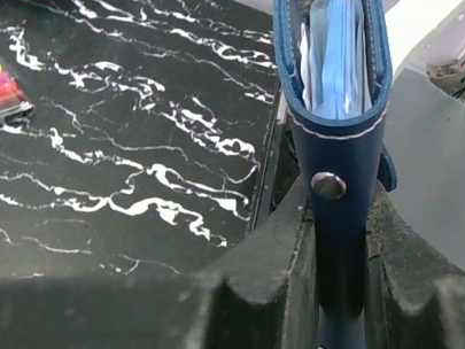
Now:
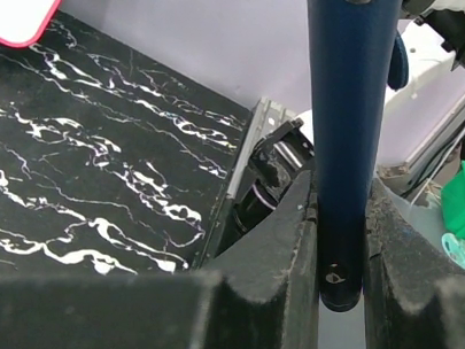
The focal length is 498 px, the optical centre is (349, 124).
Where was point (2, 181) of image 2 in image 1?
[57, 140]
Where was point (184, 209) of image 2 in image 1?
[236, 142]
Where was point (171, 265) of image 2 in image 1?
[232, 203]
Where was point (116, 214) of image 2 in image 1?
[171, 157]
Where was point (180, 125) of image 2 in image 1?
[220, 51]
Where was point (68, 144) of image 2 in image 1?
[112, 89]
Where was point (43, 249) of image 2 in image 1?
[108, 204]
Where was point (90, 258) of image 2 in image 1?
[154, 207]
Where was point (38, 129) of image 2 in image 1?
[80, 78]
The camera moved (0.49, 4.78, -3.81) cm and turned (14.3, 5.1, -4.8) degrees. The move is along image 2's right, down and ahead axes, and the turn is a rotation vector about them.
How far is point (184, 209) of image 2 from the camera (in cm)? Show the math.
Match in image 1: (236, 142)
Lens distortion: small
With the camera's turn undone = (236, 142) rotated by (-14.3, -5.1, 4.8) degrees = (176, 260)
Disparity in y = 260 − 209 = 51 px
Pixels from centre = 260 − 124 = 136 px
Depth = (focal length × move down − pixels from centre × move ahead) / disparity = (498 × 4.78 − 136 × (-3.81)) / 51 = (2380.44 − (-518.16)) / 51 = 2898.6 / 51 = 56.8 cm
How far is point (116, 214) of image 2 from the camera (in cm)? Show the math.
Match in image 1: (171, 157)
Lens distortion: small
With the camera's turn undone = (171, 157) rotated by (-14.3, -5.1, 4.8) degrees = (101, 272)
Disparity in y = 272 − 214 = 58 px
Pixels from centre = 272 − 124 = 148 px
Depth = (focal length × move down − pixels from centre × move ahead) / disparity = (498 × 4.78 − 148 × (-3.81)) / 58 = (2380.44 − (-563.88)) / 58 = 2944.32 / 58 = 50.8 cm
